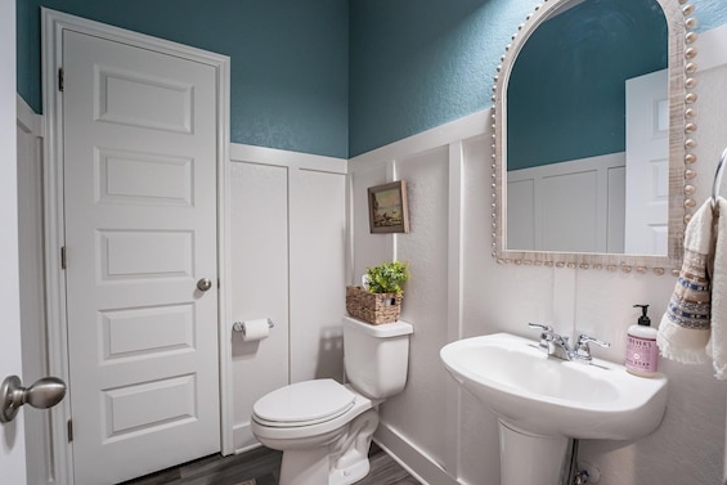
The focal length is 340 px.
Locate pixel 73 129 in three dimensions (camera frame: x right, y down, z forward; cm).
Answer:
(-128, -50, 155)

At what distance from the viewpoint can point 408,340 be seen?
5.84 ft

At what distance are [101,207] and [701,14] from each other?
225cm

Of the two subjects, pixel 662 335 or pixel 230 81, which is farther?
pixel 230 81

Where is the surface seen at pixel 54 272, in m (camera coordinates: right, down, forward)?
(-1.33, 0.13, 1.51)

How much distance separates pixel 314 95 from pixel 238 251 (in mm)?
1082

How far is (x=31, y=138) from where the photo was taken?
1441 millimetres

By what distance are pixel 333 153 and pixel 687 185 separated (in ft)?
5.85

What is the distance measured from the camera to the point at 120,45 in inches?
64.3

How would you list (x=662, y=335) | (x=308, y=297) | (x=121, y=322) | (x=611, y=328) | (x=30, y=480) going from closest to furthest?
1. (x=662, y=335)
2. (x=611, y=328)
3. (x=30, y=480)
4. (x=121, y=322)
5. (x=308, y=297)

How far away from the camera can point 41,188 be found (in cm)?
150

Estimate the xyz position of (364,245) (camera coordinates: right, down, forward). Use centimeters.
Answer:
(1, 2, 215)

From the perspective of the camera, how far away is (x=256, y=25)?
6.53ft

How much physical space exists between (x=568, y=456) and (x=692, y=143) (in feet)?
3.17

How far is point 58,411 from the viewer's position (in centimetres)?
153

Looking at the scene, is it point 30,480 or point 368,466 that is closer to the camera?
point 30,480

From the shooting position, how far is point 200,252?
5.96ft

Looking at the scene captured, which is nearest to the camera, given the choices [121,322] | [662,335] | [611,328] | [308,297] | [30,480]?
[662,335]

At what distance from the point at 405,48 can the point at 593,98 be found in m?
1.08

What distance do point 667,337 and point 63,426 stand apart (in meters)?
2.24

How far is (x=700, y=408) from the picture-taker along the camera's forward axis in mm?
847

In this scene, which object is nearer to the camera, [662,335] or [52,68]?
[662,335]

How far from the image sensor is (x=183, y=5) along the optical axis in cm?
180
